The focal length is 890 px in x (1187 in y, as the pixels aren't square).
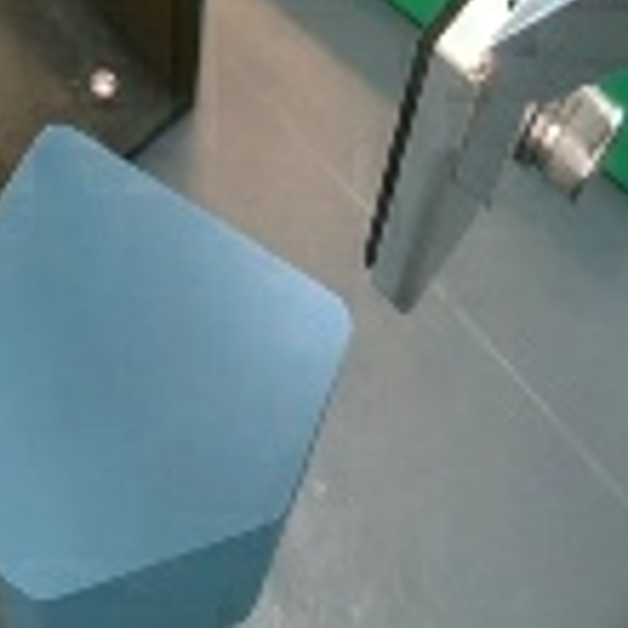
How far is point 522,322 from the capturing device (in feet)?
1.133

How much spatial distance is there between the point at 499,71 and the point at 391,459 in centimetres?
21.4

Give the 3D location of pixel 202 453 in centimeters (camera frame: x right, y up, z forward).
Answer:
(-1.8, -1.6, 14.2)

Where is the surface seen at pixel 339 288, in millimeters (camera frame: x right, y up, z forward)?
(8, 8, 337)

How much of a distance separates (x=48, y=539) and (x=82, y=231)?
0.042 m

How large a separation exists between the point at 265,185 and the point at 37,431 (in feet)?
0.718

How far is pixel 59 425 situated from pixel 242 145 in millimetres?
225

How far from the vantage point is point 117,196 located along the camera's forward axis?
0.514ft

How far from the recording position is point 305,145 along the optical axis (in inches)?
14.16

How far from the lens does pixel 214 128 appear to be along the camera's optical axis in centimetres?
35.5

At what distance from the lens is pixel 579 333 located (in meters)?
0.348

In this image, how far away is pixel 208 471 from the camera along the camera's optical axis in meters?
0.141

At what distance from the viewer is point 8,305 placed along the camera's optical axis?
145 millimetres

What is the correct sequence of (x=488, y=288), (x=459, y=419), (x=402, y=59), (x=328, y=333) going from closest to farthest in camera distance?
(x=328, y=333), (x=459, y=419), (x=488, y=288), (x=402, y=59)

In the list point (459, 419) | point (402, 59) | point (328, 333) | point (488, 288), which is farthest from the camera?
point (402, 59)

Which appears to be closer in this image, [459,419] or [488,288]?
[459,419]

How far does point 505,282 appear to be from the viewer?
1.153 feet

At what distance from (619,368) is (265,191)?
0.446ft

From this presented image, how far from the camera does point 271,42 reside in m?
0.378

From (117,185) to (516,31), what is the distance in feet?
0.256

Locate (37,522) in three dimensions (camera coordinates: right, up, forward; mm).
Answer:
(-42, -24, 133)

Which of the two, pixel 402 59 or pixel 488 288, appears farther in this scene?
pixel 402 59

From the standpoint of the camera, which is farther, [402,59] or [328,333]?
[402,59]
